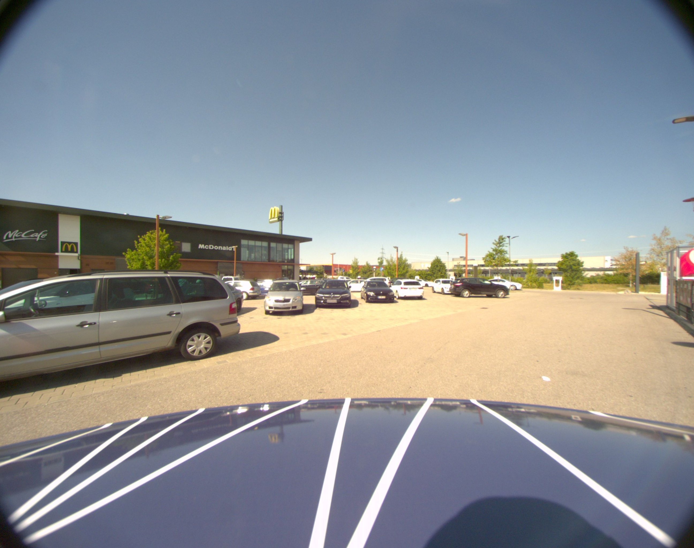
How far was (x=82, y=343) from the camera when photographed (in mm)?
3676

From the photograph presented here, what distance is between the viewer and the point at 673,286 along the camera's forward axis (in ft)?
33.0

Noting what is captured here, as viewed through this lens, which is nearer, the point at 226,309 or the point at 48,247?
the point at 226,309

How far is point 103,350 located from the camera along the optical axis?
3.83 meters

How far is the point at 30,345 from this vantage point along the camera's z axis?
336 centimetres

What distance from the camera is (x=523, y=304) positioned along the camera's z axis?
1521 centimetres

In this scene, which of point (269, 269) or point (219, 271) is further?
point (269, 269)

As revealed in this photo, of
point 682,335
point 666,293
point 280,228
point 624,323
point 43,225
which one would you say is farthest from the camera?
point 280,228

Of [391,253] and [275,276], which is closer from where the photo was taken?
[391,253]

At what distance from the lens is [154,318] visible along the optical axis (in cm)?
429

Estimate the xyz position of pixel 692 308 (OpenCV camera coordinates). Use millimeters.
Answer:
(9939, 931, 7034)

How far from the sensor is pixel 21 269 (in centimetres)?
2647

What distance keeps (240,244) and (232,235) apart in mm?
1922

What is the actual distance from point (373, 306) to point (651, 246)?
51.7m

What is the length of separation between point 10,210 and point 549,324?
46.9m

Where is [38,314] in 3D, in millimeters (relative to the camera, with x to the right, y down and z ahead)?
(-4369, 526, 3434)

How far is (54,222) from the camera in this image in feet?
91.3

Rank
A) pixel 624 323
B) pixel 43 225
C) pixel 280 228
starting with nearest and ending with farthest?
pixel 624 323 → pixel 43 225 → pixel 280 228

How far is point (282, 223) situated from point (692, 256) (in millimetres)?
63549

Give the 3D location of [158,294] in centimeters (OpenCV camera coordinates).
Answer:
(-347, 32, 445)

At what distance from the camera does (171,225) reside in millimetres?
34375

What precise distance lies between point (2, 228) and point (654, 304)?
55761mm

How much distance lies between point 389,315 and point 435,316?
2.00 meters
